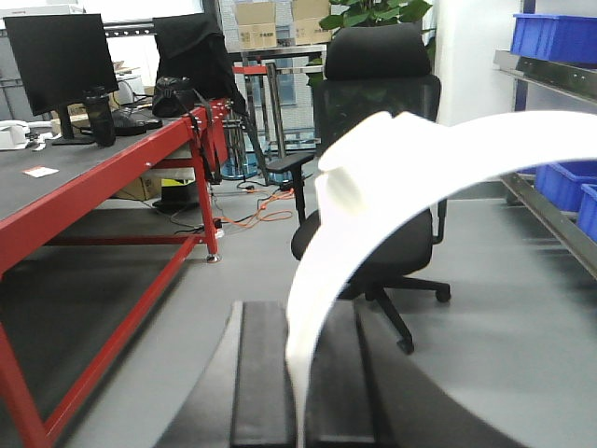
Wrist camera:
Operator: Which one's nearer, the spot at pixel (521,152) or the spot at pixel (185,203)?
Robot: spot at pixel (521,152)
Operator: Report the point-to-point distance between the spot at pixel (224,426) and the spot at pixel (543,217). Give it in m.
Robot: 2.03
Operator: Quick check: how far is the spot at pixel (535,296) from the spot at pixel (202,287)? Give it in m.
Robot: 1.44
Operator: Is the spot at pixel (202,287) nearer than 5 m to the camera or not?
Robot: Yes
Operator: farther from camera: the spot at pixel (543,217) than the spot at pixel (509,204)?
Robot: No
